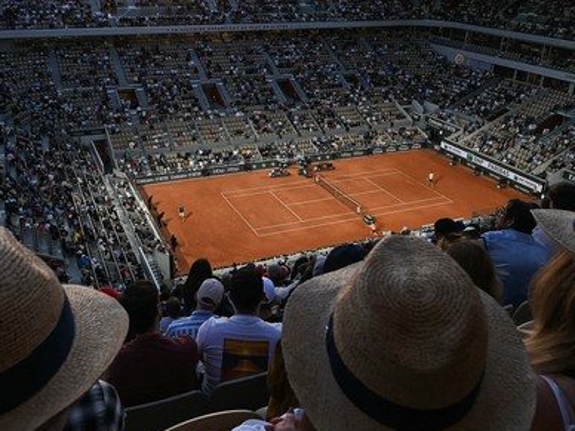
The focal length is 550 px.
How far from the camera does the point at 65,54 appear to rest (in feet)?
127

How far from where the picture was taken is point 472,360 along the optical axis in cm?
164

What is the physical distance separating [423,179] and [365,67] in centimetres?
1565

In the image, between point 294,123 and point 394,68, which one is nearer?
point 294,123

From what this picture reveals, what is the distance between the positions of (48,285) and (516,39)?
47.7 m

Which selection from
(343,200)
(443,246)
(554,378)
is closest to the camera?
(554,378)

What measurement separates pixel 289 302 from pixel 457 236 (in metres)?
3.78

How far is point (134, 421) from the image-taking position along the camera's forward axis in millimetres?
4022

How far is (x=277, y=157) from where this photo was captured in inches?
1412

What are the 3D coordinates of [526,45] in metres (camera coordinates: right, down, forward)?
(18.94, -13.58, 43.97)

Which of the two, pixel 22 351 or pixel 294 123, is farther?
pixel 294 123

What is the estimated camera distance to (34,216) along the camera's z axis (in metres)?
21.2

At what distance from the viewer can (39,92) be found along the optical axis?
34.7 m

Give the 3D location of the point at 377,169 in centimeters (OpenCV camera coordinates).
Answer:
(583, -306, 3629)

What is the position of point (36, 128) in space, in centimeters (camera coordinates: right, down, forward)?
(-1454, -507, 3091)

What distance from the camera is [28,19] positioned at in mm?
36764

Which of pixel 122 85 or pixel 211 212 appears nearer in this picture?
pixel 211 212

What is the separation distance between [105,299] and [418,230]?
25.5m

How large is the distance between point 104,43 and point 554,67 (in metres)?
33.3

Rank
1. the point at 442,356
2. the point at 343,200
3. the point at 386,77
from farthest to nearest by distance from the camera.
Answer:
the point at 386,77 > the point at 343,200 > the point at 442,356

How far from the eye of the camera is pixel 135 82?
3841 centimetres

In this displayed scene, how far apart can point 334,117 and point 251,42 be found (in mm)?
11241

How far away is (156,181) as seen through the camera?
106ft
